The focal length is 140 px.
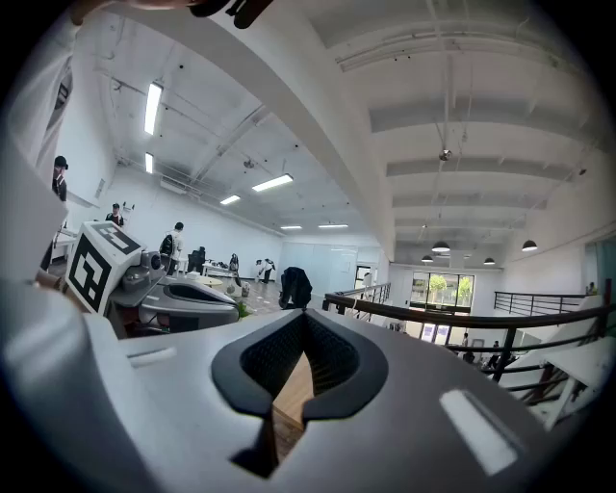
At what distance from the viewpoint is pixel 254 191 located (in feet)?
16.08

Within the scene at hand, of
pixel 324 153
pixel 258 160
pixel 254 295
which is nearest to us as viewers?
pixel 324 153

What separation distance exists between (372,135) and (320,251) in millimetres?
4357

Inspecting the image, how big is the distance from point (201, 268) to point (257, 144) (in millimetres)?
3519

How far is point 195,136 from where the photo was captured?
220.2cm

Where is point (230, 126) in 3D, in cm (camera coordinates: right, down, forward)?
(-142.5, -213.8, 203.8)

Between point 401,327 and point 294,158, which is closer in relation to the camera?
point 294,158

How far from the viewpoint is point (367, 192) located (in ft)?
5.78

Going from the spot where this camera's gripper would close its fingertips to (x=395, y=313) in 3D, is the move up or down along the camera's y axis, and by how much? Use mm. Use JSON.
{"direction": "down", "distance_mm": 436}

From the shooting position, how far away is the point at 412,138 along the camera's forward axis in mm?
1883

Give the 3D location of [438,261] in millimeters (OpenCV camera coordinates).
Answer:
(5395, 742, 4835)

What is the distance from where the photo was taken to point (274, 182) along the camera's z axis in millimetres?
2753

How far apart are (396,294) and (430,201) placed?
3.98m

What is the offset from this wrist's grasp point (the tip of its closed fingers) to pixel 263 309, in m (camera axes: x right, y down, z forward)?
(-1.062, 1.506, 3.070)

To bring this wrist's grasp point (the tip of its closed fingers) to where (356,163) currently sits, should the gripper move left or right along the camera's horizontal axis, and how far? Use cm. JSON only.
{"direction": "right", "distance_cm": 54.0}

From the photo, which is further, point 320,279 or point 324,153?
point 320,279

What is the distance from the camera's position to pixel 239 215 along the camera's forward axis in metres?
5.61

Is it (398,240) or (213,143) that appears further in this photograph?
(398,240)

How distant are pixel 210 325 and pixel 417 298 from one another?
7.16m

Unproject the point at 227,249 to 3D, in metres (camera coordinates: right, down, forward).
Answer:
(-3.321, 0.258, 5.515)

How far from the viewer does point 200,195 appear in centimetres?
438.0

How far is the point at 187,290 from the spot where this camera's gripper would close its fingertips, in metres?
0.15

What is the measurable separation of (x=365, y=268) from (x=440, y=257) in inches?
131.17

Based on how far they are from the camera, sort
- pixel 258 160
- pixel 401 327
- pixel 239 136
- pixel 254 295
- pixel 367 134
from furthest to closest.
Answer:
pixel 401 327 > pixel 254 295 > pixel 258 160 > pixel 239 136 > pixel 367 134

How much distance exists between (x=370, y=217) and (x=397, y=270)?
4.85 meters

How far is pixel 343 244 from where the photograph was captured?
5587 mm

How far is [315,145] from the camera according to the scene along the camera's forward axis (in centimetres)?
101.3
